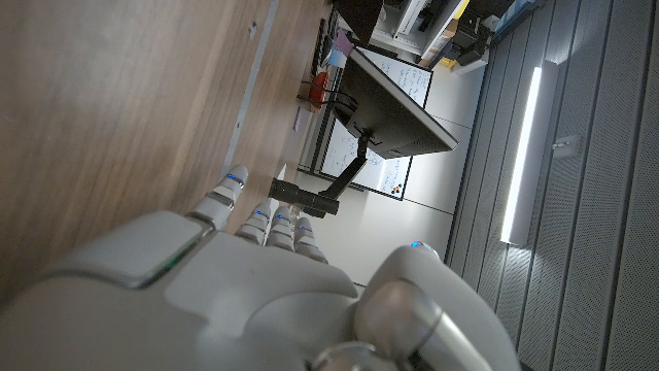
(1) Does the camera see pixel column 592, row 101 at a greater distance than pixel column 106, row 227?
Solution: yes
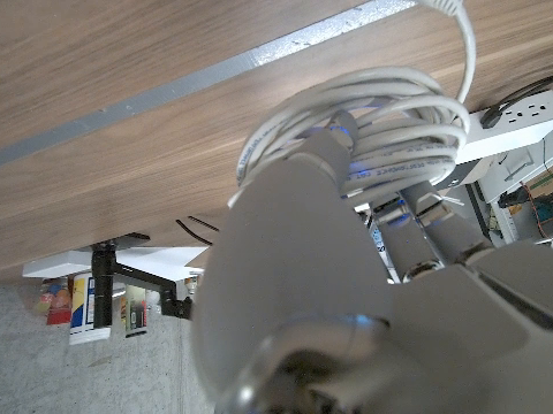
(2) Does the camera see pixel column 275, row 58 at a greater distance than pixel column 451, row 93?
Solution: no
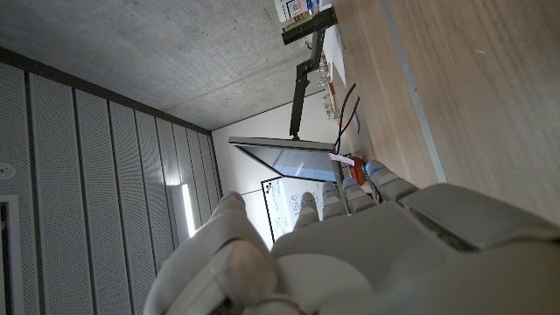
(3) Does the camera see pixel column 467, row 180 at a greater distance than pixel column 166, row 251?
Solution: no
